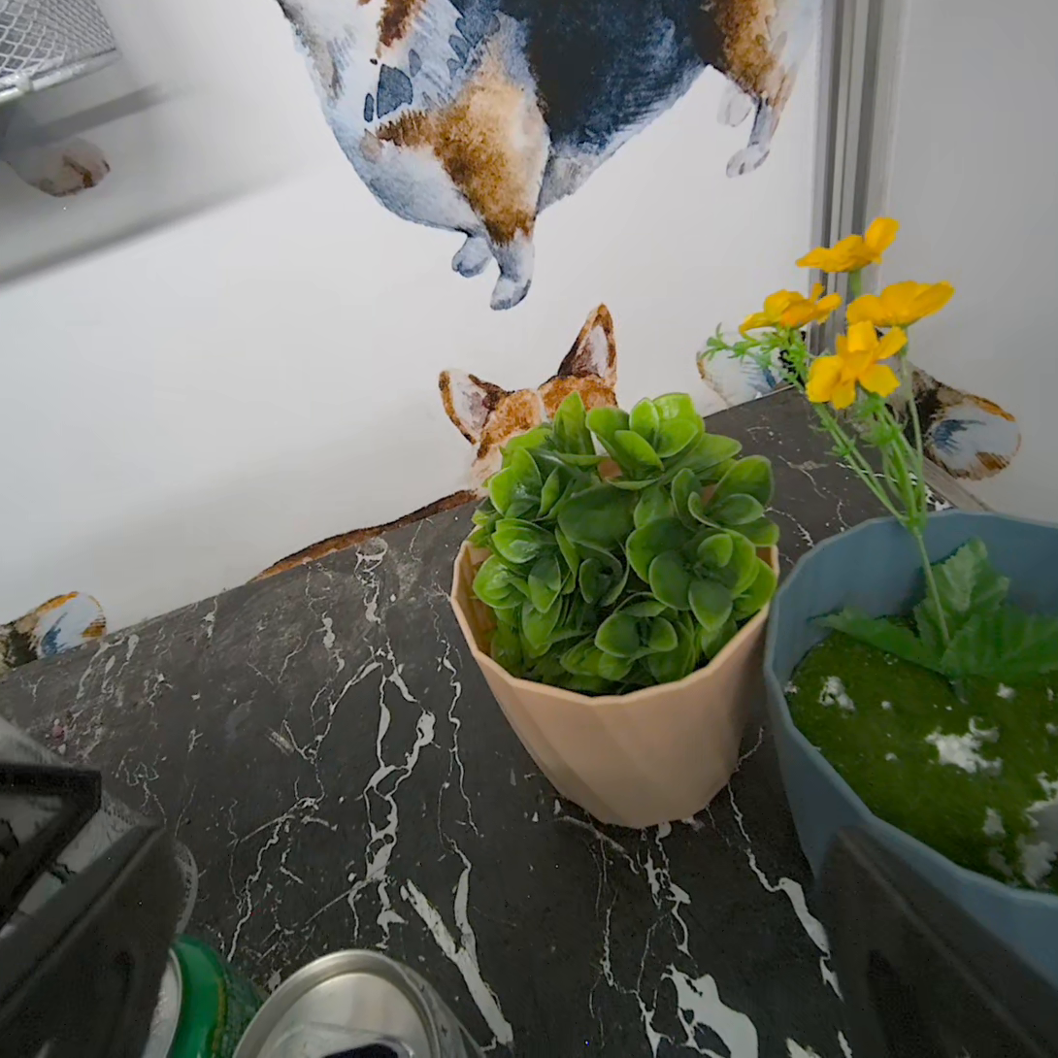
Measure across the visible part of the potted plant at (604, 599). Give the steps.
True size: about 13.4 cm
Endpoints: (456, 566), (760, 634)
Size in the image = sqrt((760 - 456)^2 + (634 - 566)^2) = 312 px
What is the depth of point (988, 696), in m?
0.242
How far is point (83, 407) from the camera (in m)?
0.464
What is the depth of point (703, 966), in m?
0.268
